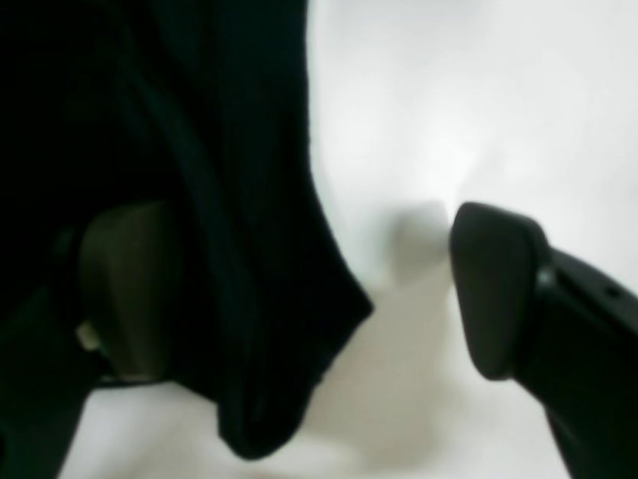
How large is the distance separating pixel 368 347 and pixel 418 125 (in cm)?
7.1

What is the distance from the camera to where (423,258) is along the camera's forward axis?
13.4 cm

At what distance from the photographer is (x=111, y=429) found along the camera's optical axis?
0.134 meters

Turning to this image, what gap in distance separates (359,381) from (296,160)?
7.6cm

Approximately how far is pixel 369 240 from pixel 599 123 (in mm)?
80

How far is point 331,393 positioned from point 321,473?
0.029 m

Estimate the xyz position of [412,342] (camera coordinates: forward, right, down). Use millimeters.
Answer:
(137, 30, 33)

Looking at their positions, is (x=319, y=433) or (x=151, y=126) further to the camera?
(x=319, y=433)

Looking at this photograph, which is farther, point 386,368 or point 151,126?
point 386,368

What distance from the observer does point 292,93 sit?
0.331 feet

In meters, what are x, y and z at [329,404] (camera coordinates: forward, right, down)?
(0.137, 0.003, 0.054)

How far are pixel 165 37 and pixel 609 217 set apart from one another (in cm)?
14.0

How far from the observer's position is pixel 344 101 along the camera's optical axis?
0.129m

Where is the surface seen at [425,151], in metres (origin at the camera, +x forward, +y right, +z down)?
(0.132, 0.033, -0.027)

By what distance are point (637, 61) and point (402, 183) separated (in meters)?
0.081

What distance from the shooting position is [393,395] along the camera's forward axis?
0.453ft

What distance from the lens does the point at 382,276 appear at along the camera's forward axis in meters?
0.134

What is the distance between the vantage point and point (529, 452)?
0.471 feet

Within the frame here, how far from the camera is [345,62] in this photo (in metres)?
0.128

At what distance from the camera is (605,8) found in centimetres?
13.0
